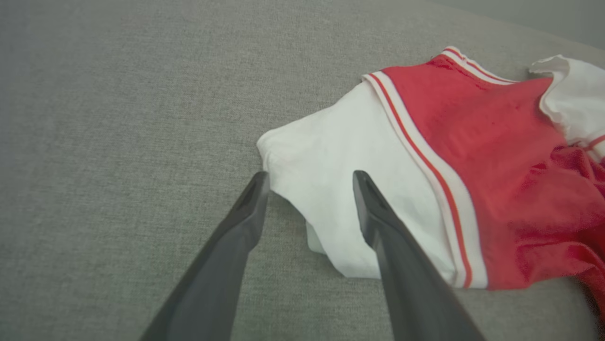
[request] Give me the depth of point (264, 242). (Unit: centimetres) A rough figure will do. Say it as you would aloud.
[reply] Twelve centimetres.
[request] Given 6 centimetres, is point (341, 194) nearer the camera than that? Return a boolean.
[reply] False
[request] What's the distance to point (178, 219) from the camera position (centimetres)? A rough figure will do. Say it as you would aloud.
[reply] Twelve centimetres.
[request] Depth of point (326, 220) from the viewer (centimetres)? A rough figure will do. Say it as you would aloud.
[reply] Twelve centimetres.
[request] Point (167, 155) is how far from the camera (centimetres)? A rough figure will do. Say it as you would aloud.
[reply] Fourteen centimetres.
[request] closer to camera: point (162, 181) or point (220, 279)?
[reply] Point (220, 279).
